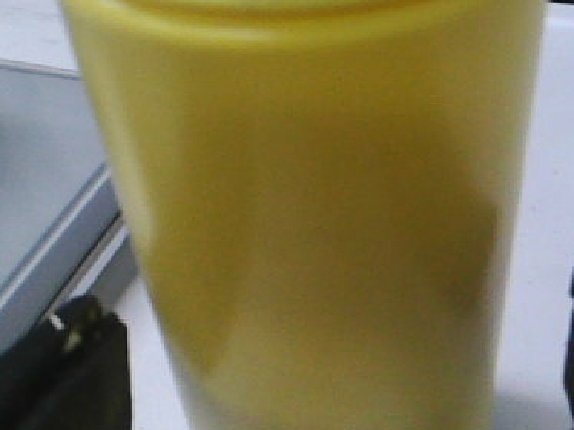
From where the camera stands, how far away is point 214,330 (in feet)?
0.369

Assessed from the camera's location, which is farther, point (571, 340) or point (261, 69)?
point (571, 340)

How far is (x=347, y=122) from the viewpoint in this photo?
0.083 metres

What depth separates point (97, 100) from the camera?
0.097 meters

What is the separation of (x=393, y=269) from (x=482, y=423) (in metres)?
0.070

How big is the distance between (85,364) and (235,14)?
5.3 cm

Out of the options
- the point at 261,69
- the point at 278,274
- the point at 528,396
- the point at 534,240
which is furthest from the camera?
the point at 534,240

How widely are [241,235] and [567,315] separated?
0.155 m

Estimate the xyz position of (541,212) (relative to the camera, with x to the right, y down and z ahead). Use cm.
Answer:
(8.5, -0.1, 25.1)

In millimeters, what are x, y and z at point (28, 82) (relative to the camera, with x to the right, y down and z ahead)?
(-89, -46, 264)

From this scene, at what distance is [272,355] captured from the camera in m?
0.111

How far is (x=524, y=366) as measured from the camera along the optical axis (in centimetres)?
21.0

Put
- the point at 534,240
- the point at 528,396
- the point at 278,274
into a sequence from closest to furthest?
1. the point at 278,274
2. the point at 528,396
3. the point at 534,240

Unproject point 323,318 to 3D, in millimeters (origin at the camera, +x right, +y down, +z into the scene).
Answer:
(5, 14, 104)

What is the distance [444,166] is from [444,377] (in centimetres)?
4.4

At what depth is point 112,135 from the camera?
0.323ft

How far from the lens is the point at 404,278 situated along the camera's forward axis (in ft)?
0.336

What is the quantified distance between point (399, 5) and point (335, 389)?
0.201ft

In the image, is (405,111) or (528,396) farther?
(528,396)

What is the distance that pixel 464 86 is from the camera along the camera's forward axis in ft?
0.291

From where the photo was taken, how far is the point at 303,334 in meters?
0.106

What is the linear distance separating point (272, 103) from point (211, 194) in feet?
0.054

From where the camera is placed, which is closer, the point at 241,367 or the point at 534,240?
the point at 241,367
